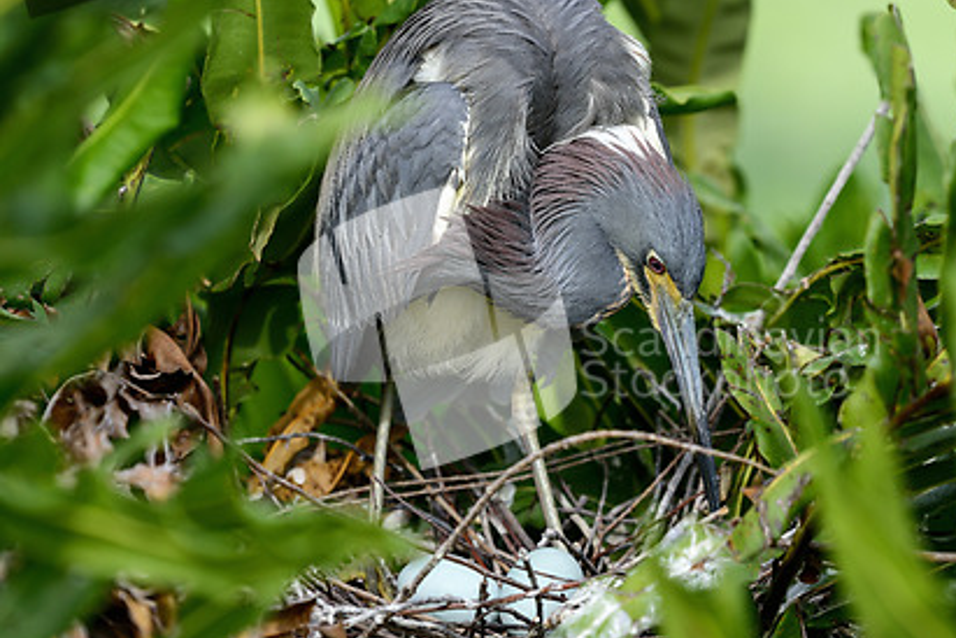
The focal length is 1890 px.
What's the depth of the thin twig at pixel (831, 199) in this frame (cm)?
77.7
Compute the depth of the tricolored heron at pixel (512, 189) in camera coordinates. Give it in cm.
88.8
Work out how far pixel (75, 508) is from the camera's viewpoint. Give it in cm.
46.2
what's the real distance the thin twig at pixel (831, 199) to the white egg at pixel (445, 587)
Give it in cm.
22.4
distance from camera to the white egg at pixel (445, 587) (cm)?
76.3
Tell me the distance from the viewpoint to pixel (424, 140). Give it in cm.
86.9
